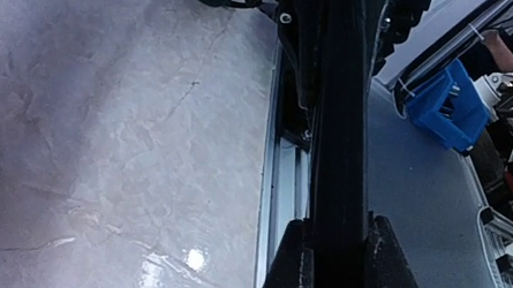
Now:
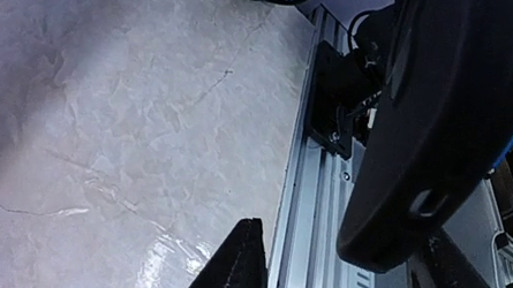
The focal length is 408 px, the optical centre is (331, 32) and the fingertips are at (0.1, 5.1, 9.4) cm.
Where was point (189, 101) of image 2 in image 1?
[159, 118]
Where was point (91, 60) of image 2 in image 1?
[60, 90]
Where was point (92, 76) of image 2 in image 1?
[63, 106]
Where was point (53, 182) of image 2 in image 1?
[38, 216]
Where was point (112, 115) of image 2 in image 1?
[86, 142]
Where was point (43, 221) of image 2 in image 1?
[33, 255]
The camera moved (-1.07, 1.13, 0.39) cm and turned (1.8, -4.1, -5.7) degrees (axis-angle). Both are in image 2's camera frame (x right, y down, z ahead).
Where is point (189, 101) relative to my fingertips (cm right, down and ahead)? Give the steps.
In image 1: (159, 118)
Lens distortion: too large to triangulate
Depth ≈ 33.1 cm
Right of the camera ≈ -12.1 cm
Down from the camera ≈ 5.9 cm
Offset = (right, down, depth) - fingertips = (-12.1, 5.9, 33.1) - (0.1, 5.1, 9.4) = (-12.2, 0.8, 23.7) cm
Between the fingers? no
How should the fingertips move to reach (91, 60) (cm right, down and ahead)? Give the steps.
In image 1: (60, 90)
Lens distortion: too large to triangulate
Depth ≈ 26.9 cm
Right of the camera ≈ -17.9 cm
Down from the camera ≈ 2.1 cm
Offset = (right, down, depth) - fingertips = (-17.9, 2.1, 26.9) - (0.1, 5.1, 9.4) = (-18.0, -3.0, 17.5) cm
Between the fingers? no
